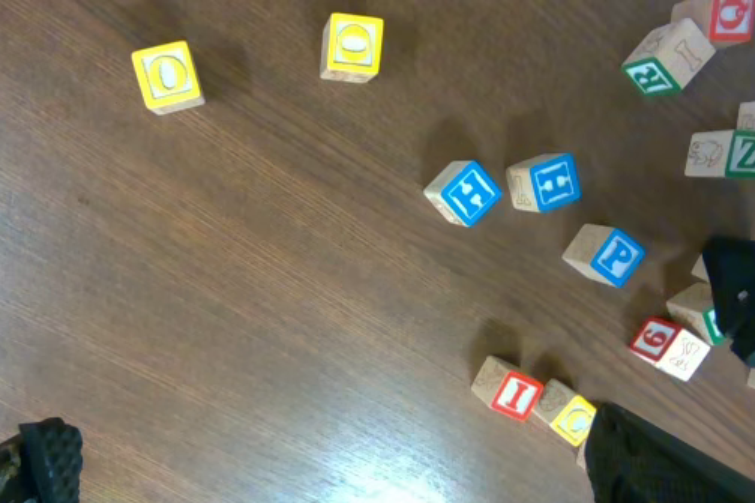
### Please state the horizontal and vertical adjustment that aligns the gripper's axis with the yellow cube at x=165, y=72. [cm]
Left 8.2 centimetres, then up 5.3 centimetres.

### Along the gripper's pointing direction, how far is the fingertip plane from the yellow cube at x=165, y=72 (cm)?
About 21.2 centimetres.

